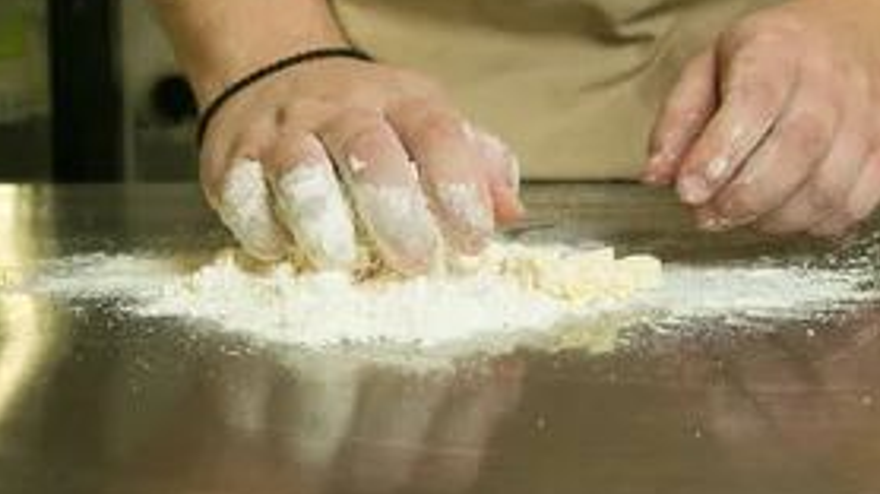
Input: Tell me the actual length of the black elastic bracelet.
Output: Estimated 6.6 cm.
Input: In this picture, how far from the camera is the black elastic bracelet?
Output: Somewhere near 108.2 cm.
